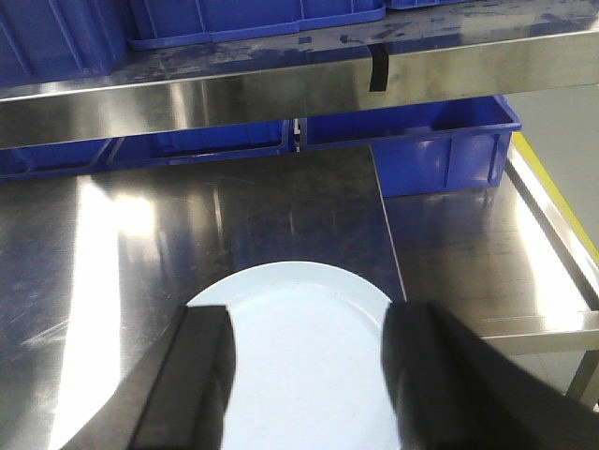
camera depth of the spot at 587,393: 0.896 meters
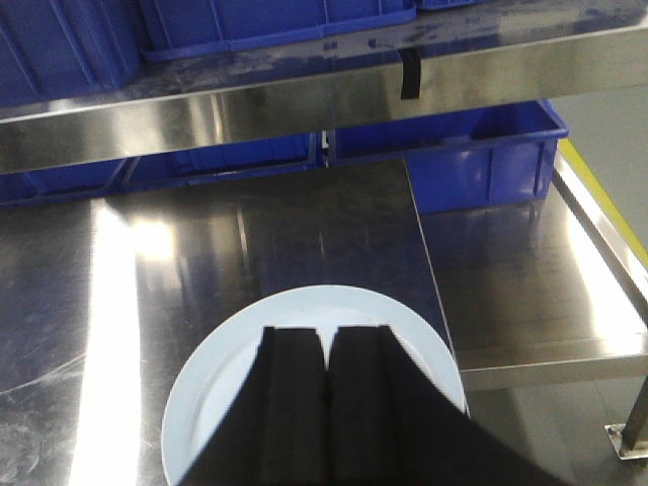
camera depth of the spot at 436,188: 1.073 meters
